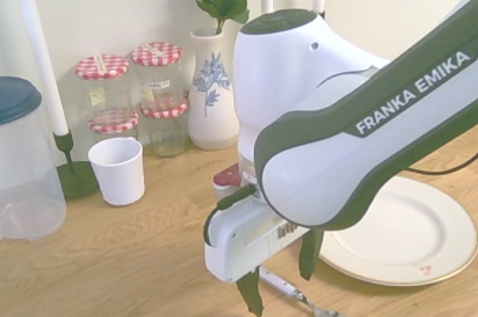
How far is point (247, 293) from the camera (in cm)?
62.8
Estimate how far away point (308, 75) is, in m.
0.457
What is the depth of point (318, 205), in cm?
38.5
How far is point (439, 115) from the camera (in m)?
0.325
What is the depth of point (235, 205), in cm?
53.4
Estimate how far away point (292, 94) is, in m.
0.464
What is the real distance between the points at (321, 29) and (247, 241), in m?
0.222
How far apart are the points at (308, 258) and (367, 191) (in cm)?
30.8
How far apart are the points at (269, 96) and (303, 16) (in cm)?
7.2
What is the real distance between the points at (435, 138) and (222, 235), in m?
0.252
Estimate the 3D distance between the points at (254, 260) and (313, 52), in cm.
23.1
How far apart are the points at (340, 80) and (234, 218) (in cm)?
17.3
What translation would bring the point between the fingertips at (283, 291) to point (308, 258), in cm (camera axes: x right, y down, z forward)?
3.2, -4.3, -0.6
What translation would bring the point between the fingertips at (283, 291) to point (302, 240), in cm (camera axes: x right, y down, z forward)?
2.3, -6.6, -1.2
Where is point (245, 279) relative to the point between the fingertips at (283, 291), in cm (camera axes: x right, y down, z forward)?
-4.6, -2.5, -7.1
